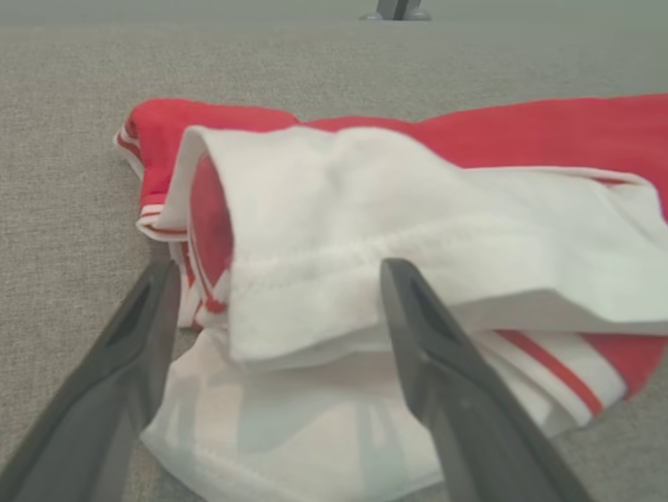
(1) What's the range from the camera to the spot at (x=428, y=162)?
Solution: 11.8 centimeters
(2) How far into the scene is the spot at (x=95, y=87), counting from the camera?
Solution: 24.6 centimeters
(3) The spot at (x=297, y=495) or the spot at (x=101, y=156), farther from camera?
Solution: The spot at (x=101, y=156)
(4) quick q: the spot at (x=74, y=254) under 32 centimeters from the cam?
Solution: Yes
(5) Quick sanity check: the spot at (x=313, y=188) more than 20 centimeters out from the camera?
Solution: No
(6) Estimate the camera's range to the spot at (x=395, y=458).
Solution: 12.8 centimeters
